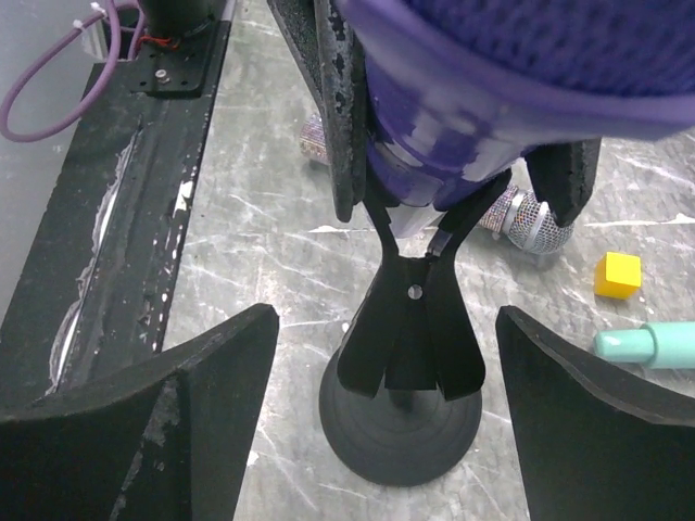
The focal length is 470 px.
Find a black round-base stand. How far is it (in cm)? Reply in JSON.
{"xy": [401, 434], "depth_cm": 31.1}
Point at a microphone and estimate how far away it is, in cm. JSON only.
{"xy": [516, 217], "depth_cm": 35.0}
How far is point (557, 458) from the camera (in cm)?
9.3
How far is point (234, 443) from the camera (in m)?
0.115
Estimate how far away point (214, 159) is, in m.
0.425
